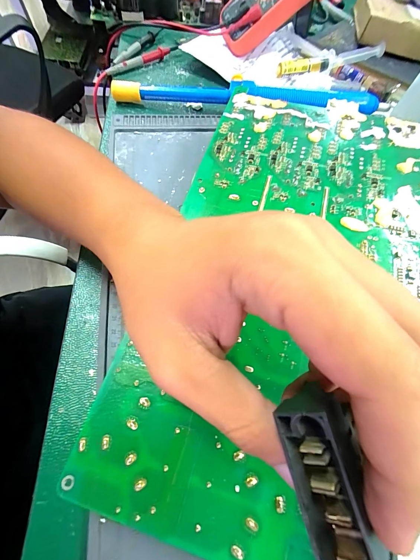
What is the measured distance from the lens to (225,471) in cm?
12.3

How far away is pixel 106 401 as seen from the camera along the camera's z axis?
5.32 inches

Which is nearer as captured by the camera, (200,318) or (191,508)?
(200,318)

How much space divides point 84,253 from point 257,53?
40.5 cm

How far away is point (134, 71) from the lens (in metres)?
0.335

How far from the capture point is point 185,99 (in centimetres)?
29.8

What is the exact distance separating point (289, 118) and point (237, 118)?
50 millimetres

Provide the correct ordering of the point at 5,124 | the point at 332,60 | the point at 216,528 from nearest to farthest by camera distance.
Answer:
the point at 216,528, the point at 5,124, the point at 332,60

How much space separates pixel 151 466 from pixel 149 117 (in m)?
0.333

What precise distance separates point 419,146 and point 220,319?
26.3 centimetres

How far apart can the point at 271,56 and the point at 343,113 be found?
22.1 centimetres

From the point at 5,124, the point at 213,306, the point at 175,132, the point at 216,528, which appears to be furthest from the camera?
the point at 175,132

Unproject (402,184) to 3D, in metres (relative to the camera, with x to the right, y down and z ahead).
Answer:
(0.154, -0.077, 0.199)

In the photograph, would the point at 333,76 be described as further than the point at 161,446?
Yes

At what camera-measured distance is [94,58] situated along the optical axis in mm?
1315

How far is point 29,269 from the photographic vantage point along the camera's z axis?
100.8 cm

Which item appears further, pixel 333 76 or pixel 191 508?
pixel 333 76

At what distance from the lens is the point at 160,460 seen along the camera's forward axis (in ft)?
0.409

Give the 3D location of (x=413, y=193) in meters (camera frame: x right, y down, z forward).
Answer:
(0.160, -0.067, 0.194)

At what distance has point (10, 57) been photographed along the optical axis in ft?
2.879

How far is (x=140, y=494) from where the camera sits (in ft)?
0.390

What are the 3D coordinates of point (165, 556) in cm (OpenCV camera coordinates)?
(-2.4, 14.9, 13.4)
